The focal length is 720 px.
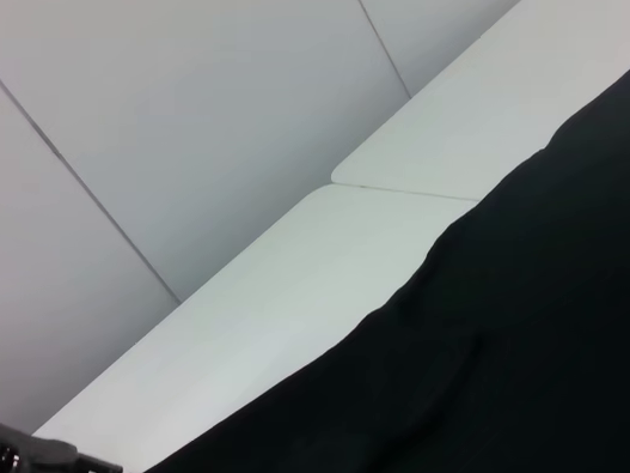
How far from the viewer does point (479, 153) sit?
66.2 cm

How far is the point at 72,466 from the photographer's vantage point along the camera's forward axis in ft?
1.545

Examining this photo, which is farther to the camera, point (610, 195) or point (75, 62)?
point (75, 62)

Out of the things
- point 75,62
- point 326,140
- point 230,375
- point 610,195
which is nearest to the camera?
point 610,195

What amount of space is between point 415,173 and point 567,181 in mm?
178

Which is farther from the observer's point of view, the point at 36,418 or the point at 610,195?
the point at 36,418

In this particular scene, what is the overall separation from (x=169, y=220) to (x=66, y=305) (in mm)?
147

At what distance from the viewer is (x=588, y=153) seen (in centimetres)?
56.2

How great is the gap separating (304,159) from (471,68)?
0.220m

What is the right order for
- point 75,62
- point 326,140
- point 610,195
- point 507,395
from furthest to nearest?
point 326,140 > point 75,62 > point 610,195 > point 507,395

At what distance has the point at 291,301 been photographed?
0.629m

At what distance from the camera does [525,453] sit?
369 millimetres

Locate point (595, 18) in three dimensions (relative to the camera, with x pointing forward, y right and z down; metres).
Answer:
(0.763, 0.288, -0.223)

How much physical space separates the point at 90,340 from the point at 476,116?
48.5cm

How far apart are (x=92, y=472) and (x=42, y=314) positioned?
1.140ft

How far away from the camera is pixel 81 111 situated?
765 mm

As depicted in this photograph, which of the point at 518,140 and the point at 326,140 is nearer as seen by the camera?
the point at 518,140

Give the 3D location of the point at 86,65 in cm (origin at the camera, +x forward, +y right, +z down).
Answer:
(75.7, -23.8, -17.8)

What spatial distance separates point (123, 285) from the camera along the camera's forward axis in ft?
2.702

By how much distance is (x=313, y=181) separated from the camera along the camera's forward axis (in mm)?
900

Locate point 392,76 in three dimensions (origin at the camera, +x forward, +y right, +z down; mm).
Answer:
(914, 97, -200)

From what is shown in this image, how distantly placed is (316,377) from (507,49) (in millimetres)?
490

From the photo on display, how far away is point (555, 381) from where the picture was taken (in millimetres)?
396
